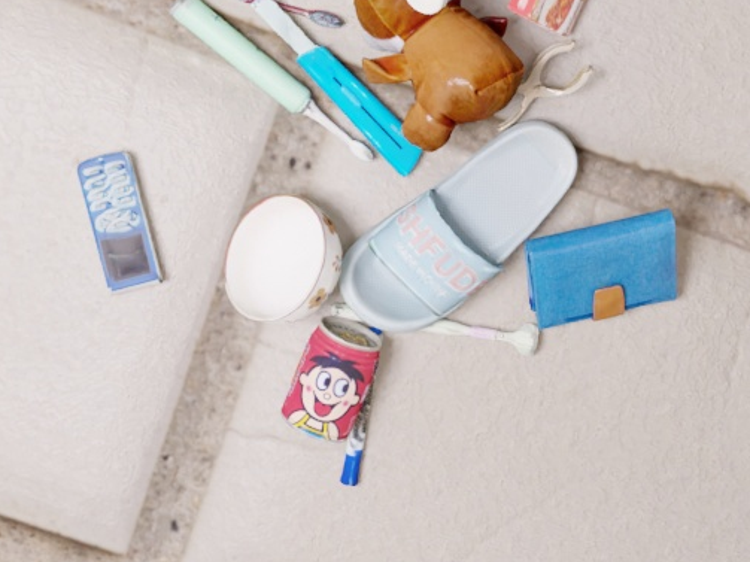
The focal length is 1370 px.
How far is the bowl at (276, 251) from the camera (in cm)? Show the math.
Edge pixels: (283, 194), (283, 321)
Real size: about 11.1 cm
Size in the image = 321 - 194 = 127 px
Depth = focal length * real size / size in the image = 1370 * 11.1 / 127 = 119.7 cm
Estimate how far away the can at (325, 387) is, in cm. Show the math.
Edge pixels: (355, 323), (311, 436)
Real size: about 10.7 cm
Size in the image = sqrt((355 - 311)^2 + (436 - 323)^2) = 121 px
Depth = focal length * real size / size in the image = 1370 * 10.7 / 121 = 121.1 cm
